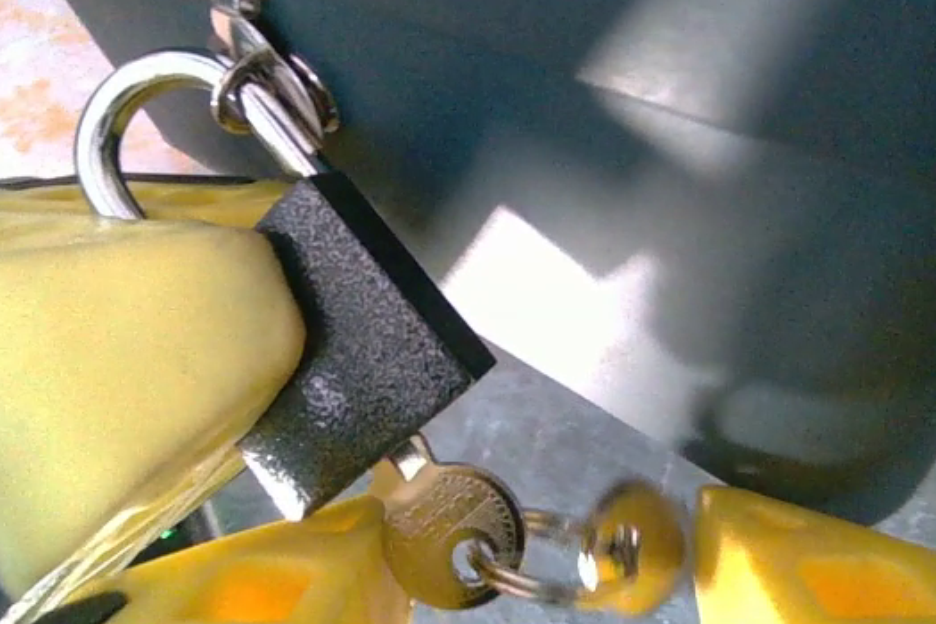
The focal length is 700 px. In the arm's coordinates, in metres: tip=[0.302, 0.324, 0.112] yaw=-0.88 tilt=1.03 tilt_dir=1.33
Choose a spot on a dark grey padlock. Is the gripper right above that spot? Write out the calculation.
Dark grey padlock: at (393, 355)
Spot straight below the gripper: (555, 518)
Gap right in the picture ≈ 0.008 m (measured in the arm's xy plane; from this camera angle, the point appears left of the landing spot)
Gap up in the picture ≈ 0.018 m
Picture right, in the arm's axes = (cos(yaw), sin(yaw)) = (cos(-0.88), sin(-0.88)) = (0.637, -0.771)
Picture up, in the arm's axes = (-sin(yaw), cos(yaw)) = (0.771, 0.637)
Move = gap right * picture right + gap up * picture up = 0.008 * (0.637, -0.771) + 0.018 * (0.771, 0.637) = (0.019, 0.005) m
Goal = tip + move = (0.302, 0.324) + (0.019, 0.005) = (0.321, 0.329) m
Distance to move = sqrt(0.019^2 + 0.005^2) = 0.01965 m
Lined up (within 0.02 m)? 0.01965 < 0.02, so yes
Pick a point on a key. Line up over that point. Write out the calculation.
Key: at (444, 507)
Spot straight below the gripper: (555, 518)
Gap right in the picture ≈ -0.001 m
Gap up in the picture ≈ 0.002 m
Picture right, in the arm's axes = (cos(yaw), sin(yaw)) = (cos(-0.88), sin(-0.88)) = (0.637, -0.771)
Picture up, in the arm's axes = (-sin(yaw), cos(yaw)) = (0.771, 0.637)
Move = gap right * picture right + gap up * picture up = -0.001 * (0.637, -0.771) + 0.002 * (0.771, 0.637) = (0.001, 0.002) m
Goal = tip + move = (0.302, 0.324) + (0.001, 0.002) = (0.303, 0.326) m
Distance to move = sqrt(0.001^2 + 0.002^2) = 0.002 m
Lined up before the move (within 0.02 m)? 0.002 < 0.02, so yes
